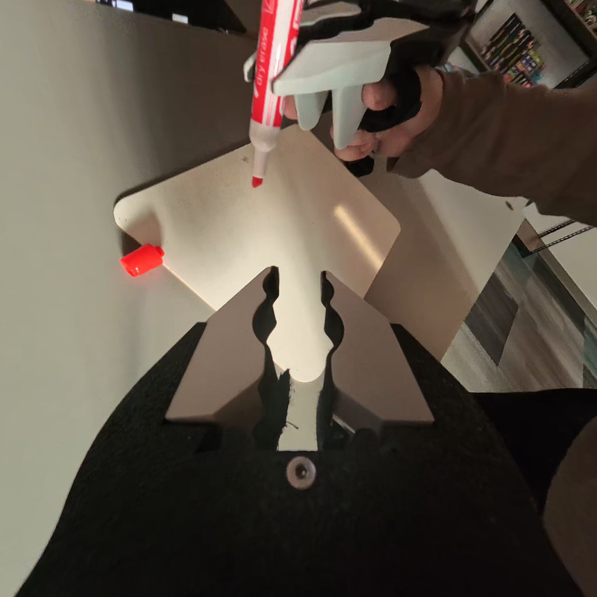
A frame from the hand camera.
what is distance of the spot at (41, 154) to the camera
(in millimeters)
The camera is 197 millimeters from the spot at (41, 154).
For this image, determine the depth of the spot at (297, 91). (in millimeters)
The depth is 126 millimeters.
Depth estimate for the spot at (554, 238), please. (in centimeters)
Somewhere near 301.4 centimeters.
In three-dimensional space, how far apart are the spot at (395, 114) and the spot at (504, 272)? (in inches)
Around 116.1 inches, point to point.
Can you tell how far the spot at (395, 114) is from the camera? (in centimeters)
16.1 centimeters.
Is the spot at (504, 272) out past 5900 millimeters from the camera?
No.
